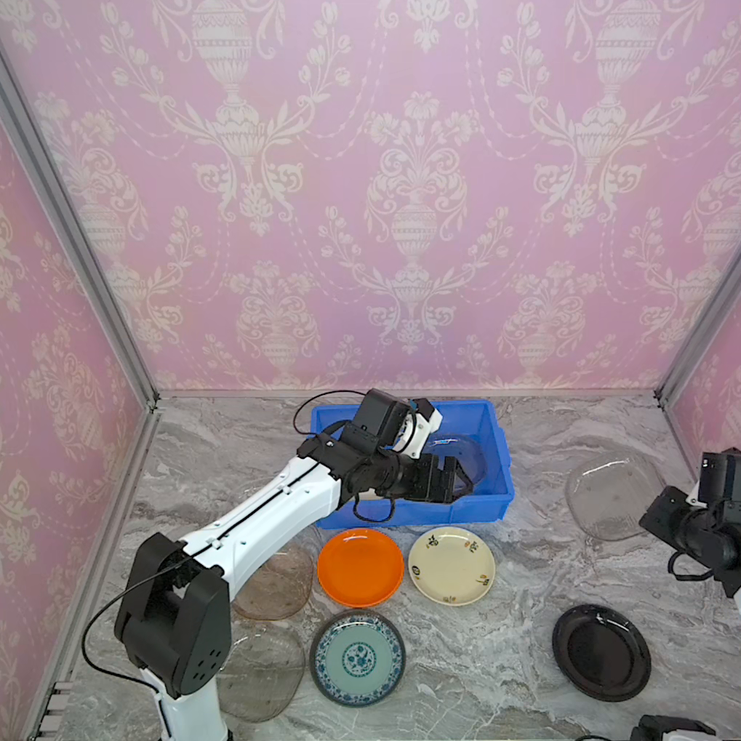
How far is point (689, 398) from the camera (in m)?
1.202
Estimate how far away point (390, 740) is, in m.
0.790
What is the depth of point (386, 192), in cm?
91.6
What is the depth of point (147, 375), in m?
1.223
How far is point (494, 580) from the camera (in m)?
0.929
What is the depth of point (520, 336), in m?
1.150
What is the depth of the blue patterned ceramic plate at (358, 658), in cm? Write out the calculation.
True size ≈ 14.7 cm
Opposite edges: (358, 610), (358, 707)
Size in pixels = 707 - 610 = 97 px
Focal length ≈ 540 px
Depth = focal length · true size / size in pixels = 540 · 14.7 / 97 = 81.8 cm
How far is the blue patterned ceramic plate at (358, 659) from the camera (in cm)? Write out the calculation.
True size ≈ 15.2 cm
Opposite edges: (310, 659), (406, 659)
Size in pixels = 406 - 310 = 96 px
Depth = focal length · true size / size in pixels = 540 · 15.2 / 96 = 85.5 cm
